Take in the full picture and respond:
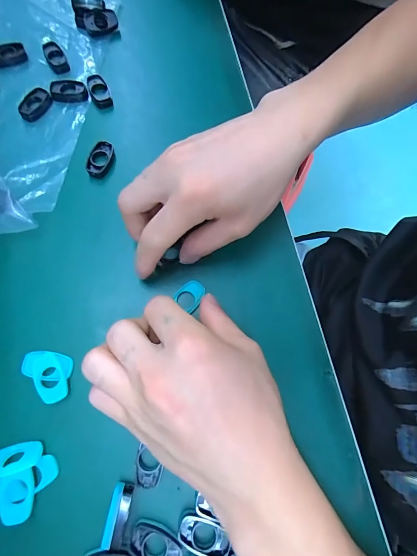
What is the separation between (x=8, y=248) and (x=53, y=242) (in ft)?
0.101

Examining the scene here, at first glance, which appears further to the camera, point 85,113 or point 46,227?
point 85,113

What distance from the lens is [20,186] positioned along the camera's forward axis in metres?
0.261

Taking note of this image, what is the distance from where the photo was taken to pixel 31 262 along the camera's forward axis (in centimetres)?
24.3

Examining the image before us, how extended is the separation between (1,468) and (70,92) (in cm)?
29.8

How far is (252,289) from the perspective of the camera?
0.261 meters

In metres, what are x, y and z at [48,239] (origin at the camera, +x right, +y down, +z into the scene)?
(-0.126, -0.031, 0.251)

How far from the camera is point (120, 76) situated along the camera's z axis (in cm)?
31.6

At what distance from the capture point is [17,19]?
31.2cm

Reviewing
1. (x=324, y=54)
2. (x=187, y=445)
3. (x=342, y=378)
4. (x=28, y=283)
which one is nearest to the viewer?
(x=187, y=445)

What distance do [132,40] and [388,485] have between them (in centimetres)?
47.4

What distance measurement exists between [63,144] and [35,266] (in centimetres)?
11.2

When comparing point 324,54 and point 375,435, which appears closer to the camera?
point 375,435

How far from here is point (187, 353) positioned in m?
0.157

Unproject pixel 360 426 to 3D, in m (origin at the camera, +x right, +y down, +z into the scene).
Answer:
(0.133, 0.130, 0.279)

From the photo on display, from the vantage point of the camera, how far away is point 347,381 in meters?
0.298

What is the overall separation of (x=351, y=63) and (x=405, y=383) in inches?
10.03

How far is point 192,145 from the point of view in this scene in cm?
18.9

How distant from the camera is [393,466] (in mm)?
253

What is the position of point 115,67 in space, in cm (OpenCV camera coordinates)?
(-9.3, -20.9, 31.6)

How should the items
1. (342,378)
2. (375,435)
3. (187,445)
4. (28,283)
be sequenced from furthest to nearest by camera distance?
(342,378) → (375,435) → (28,283) → (187,445)

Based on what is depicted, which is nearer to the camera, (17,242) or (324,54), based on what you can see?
(17,242)
